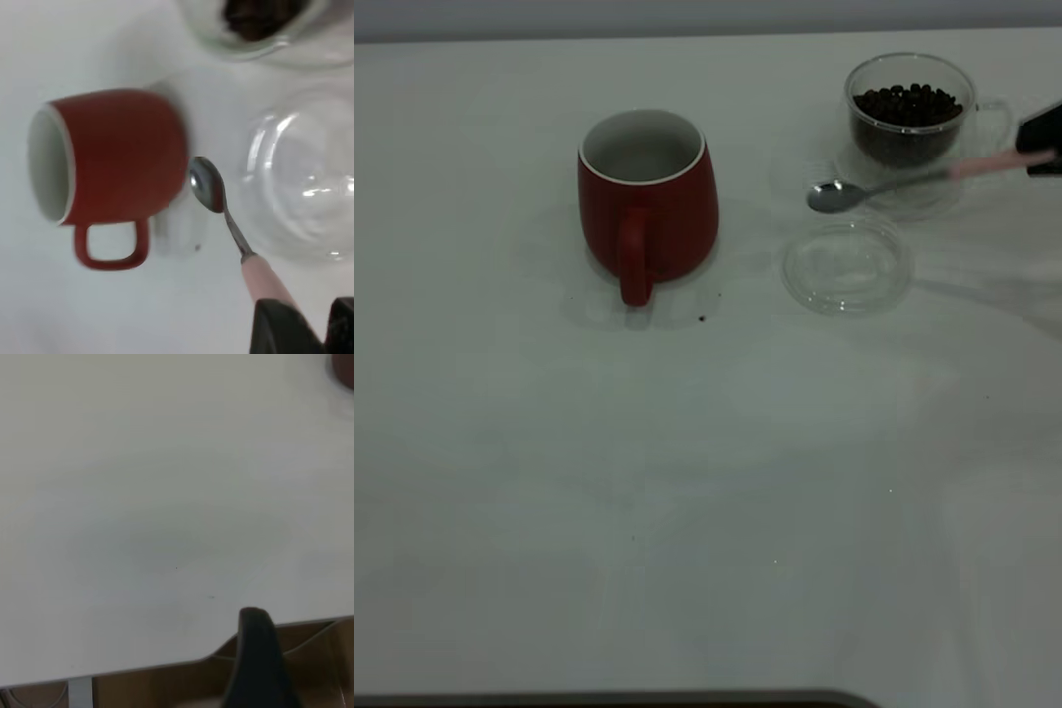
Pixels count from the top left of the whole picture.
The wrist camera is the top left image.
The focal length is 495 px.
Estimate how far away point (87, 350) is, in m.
0.527
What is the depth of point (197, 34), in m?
0.204
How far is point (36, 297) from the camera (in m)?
0.642
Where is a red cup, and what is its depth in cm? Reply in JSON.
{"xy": [109, 166], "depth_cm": 29.9}
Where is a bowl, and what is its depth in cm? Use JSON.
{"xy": [317, 175], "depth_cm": 25.4}
